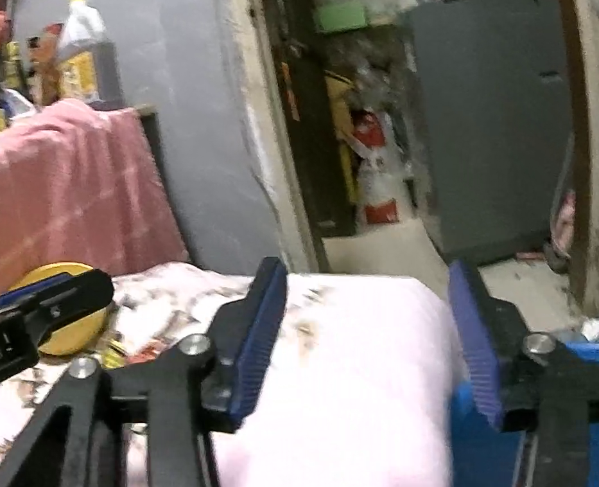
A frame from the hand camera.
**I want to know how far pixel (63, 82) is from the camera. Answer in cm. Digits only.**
61.1

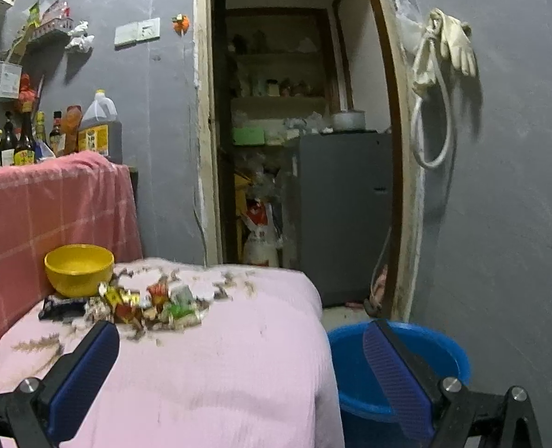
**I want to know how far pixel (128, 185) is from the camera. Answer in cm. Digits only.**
73.4

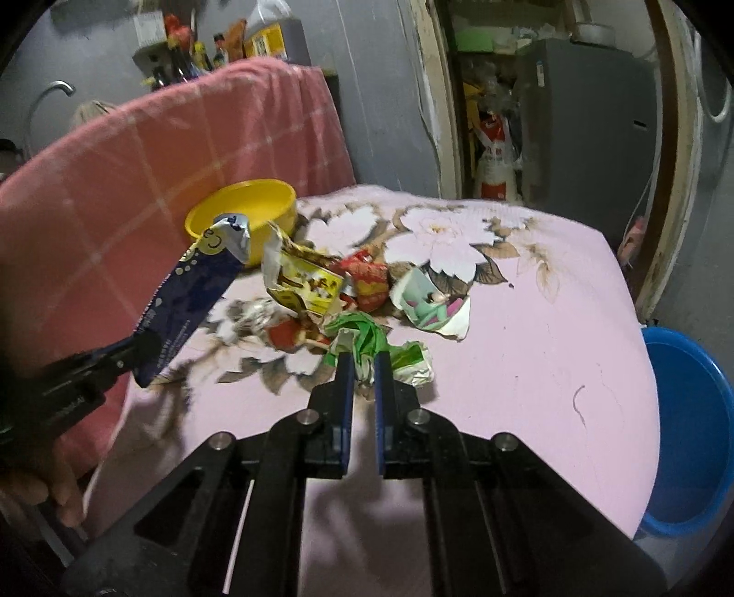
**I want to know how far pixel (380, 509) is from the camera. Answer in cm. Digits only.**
10.6

